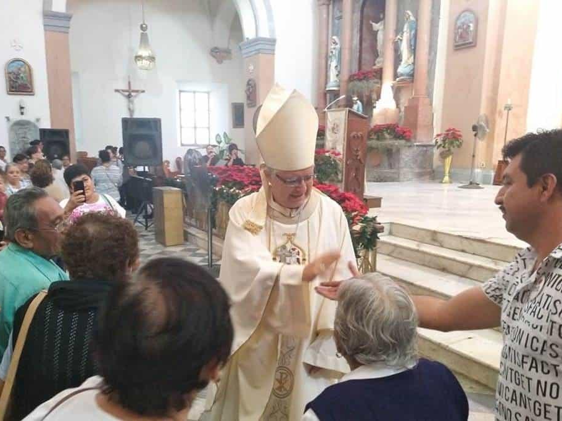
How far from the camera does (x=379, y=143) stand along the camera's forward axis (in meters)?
9.57

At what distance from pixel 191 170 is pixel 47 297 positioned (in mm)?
5032

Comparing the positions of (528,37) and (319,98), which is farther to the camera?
(319,98)

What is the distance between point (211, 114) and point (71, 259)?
1558 centimetres

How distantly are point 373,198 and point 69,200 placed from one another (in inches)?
161

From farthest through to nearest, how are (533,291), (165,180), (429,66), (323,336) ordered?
1. (429,66)
2. (165,180)
3. (323,336)
4. (533,291)

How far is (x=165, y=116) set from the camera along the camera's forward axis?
15.1 metres

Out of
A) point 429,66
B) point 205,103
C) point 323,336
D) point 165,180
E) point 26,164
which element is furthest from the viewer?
point 205,103

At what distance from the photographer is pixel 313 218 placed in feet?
6.24

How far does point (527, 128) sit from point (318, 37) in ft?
21.5

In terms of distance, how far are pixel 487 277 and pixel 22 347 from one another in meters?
3.50

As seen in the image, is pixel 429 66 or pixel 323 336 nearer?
pixel 323 336

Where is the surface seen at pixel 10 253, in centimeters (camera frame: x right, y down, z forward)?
(-93, 15, 149)

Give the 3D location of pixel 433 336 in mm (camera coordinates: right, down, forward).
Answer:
(1071, 882, 3098)

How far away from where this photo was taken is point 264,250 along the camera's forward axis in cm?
182

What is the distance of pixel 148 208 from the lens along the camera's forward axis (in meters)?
9.47

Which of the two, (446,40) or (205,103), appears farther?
(205,103)

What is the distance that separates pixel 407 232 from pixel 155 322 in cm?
453

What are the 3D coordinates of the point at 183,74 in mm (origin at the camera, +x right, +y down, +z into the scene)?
(-3440, -4806, 15376)

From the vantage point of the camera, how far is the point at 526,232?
3.93 ft

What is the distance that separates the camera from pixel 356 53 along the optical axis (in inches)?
476

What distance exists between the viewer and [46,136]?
8665 mm

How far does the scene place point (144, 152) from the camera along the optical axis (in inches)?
317
